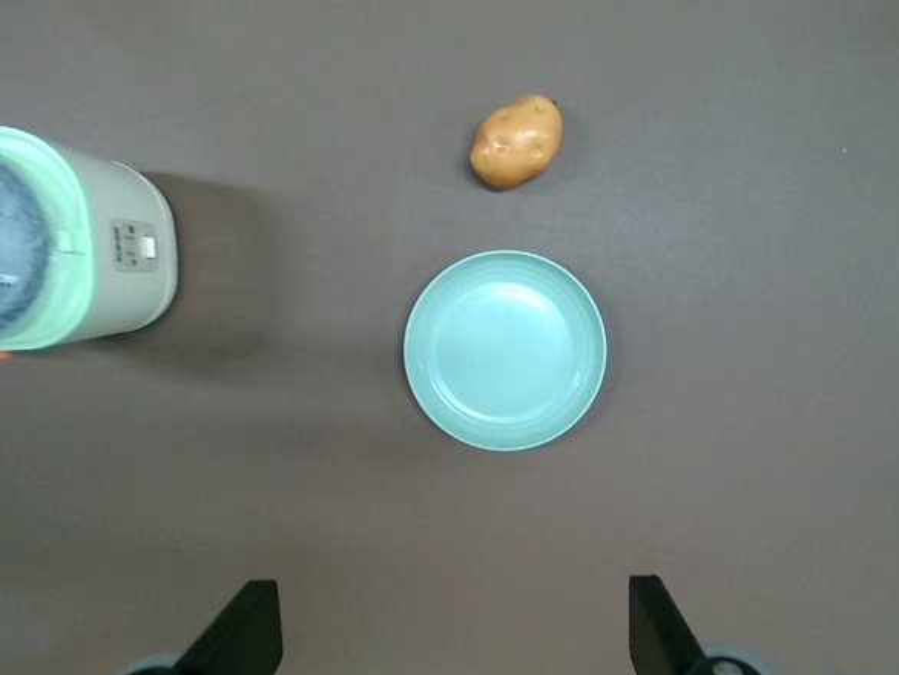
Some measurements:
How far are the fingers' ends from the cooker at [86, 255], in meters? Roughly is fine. 0.43 m
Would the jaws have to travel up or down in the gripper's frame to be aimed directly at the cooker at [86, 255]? up
